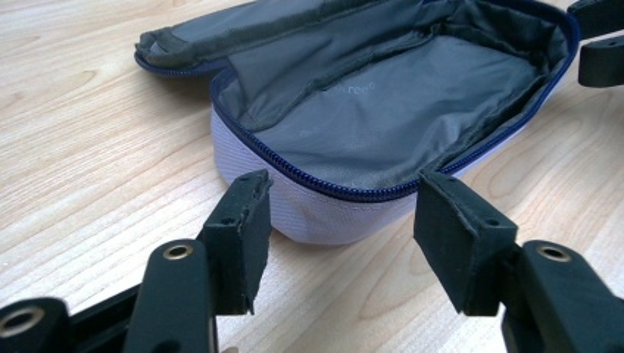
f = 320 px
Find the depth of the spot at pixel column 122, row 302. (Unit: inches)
2.5 in.

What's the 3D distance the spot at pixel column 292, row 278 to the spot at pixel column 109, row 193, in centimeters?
10.0 cm.

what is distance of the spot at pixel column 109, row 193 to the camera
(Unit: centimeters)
15.7 cm.

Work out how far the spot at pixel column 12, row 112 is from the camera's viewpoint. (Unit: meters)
0.186 m.

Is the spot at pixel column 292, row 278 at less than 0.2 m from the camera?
Yep.

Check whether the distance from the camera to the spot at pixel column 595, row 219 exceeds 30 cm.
Nope.

